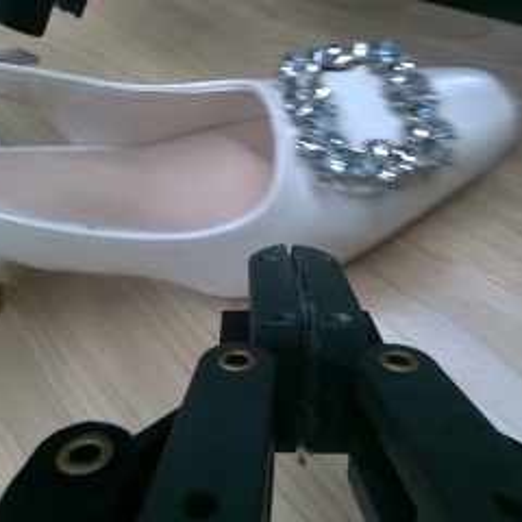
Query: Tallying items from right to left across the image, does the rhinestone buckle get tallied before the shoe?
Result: yes
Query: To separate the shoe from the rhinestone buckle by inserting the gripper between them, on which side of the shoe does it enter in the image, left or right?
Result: right
